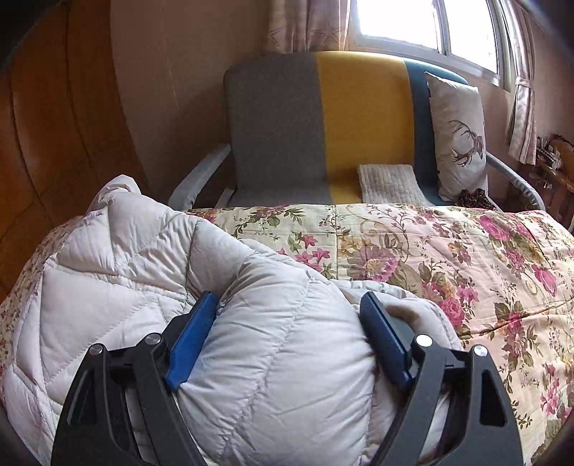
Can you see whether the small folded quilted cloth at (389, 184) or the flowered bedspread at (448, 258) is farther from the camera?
The small folded quilted cloth
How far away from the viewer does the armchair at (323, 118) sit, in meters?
0.752 m
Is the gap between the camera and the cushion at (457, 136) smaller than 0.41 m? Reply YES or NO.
NO
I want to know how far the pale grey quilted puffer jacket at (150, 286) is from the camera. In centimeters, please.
13.8 cm
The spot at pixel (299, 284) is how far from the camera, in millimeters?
110 mm
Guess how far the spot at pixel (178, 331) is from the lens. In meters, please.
0.073 m
